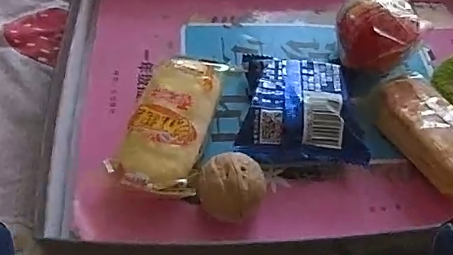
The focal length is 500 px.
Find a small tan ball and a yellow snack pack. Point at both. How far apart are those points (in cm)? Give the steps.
Small tan ball: pixel (232, 186), depth: about 23.7 cm
Yellow snack pack: pixel (167, 125), depth: about 25.4 cm
Gap across the image: about 4.3 cm
Depth gap = 25.4 - 23.7 = 1.7 cm
Total distance = sqrt(gap across the image^2 + depth gap^2) = sqrt(4.3^2 + 1.7^2) = 4.6 cm
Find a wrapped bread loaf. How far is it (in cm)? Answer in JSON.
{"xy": [439, 142], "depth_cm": 25.9}
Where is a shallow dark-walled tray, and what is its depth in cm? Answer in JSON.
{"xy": [65, 89], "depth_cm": 27.6}
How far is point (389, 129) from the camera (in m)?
0.284
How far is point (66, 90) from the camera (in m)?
0.278
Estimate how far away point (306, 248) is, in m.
0.219
